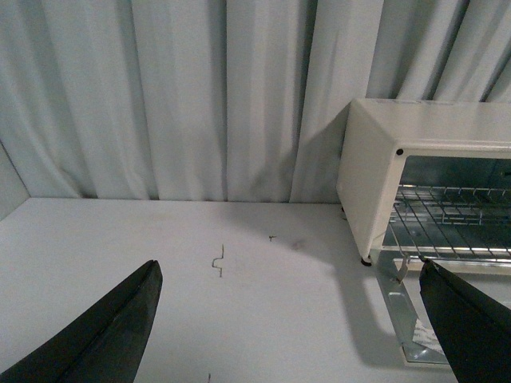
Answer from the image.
Input: In gripper terms, how much left/right and up/down until the tool tip points at the dark scratch at (213, 266), in metres?
Output: left by 0.070 metres, then down by 0.256 metres
Input: Advance the TCP 0.5 metres along its approach direction: would it remain short of the dark scratch at (213, 266)? (yes/no)
Output: no
